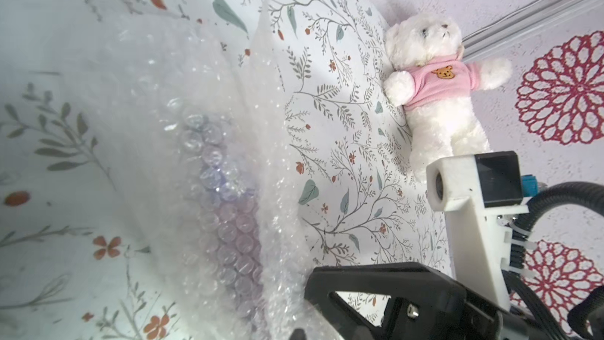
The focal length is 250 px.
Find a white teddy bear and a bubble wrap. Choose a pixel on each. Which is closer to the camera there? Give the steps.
White teddy bear: at (431, 82), depth: about 42.6 cm
Bubble wrap: at (202, 155), depth: about 13.4 cm
Depths: 13.4 < 42.6
Answer: bubble wrap
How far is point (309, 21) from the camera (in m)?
0.295
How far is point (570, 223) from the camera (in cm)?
50.6
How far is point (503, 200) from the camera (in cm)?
13.8
